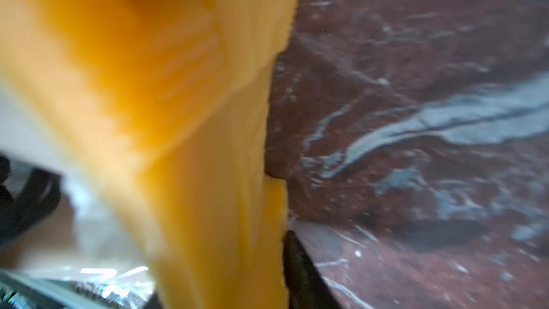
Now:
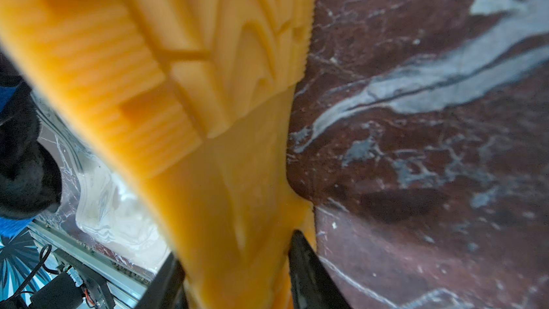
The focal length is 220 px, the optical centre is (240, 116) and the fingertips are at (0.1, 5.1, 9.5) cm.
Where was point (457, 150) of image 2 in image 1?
[508, 184]
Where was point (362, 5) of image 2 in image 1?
[427, 23]
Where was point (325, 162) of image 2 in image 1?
[357, 189]
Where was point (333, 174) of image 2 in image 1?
[365, 202]
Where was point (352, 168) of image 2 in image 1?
[387, 196]
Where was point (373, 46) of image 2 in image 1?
[433, 70]
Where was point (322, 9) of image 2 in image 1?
[377, 23]
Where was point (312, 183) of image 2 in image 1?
[338, 210]
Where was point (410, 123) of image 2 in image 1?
[462, 154]
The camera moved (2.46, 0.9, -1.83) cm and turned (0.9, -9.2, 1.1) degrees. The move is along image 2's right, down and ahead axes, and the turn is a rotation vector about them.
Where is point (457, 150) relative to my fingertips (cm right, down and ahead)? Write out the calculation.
Same point in image 1: (508, 184)
Lens distortion: small
Without the rotation = (508, 184) rotated by (-0.9, 9.2, -1.1) degrees = (622, 199)
Parallax in x = 622 - 457 = 165 px
Pixels from centre = 622 - 240 = 382 px
Depth = (focal length * move right - pixels from centre * move ahead) / parallax = (220 * 2.46 - 382 * (-1.83)) / 165 = (541.2 - (-699.06)) / 165 = 1240.26 / 165 = 7.5 cm
Right of the camera = (x - centre x) * depth / focal length = (457 - 240) * 7.5 / 220 = 7.4 cm
Down from the camera = (y - centre y) * depth / focal length = (150 - 116) * 7.5 / 220 = 1.2 cm
From the fingertips = (right, down, depth) - fingertips = (7.4, 1.2, 7.5) - (0.1, 5.1, 9.5) = (7.3, -3.9, -2.0) cm
Between the fingers? no
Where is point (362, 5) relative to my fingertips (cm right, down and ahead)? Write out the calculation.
Same point in image 1: (427, 23)
Lens distortion: small
Without the rotation = (427, 23) rotated by (-0.9, 9.2, -1.1) degrees = (494, 7)
Parallax in x = 494 - 362 = 132 px
Pixels from centre = 494 - 240 = 254 px
Depth = (focal length * move right - pixels from centre * move ahead) / parallax = (220 * 2.46 - 254 * (-1.83)) / 132 = (541.2 - (-464.82)) / 132 = 1006.02 / 132 = 7.6 cm
Right of the camera ≈ 4.3 cm
Down from the camera ≈ -3.6 cm
From the fingertips = (right, down, depth) - fingertips = (4.3, -3.6, 7.6) - (0.1, 5.1, 9.5) = (4.2, -8.7, -1.9) cm
Between the fingers? no
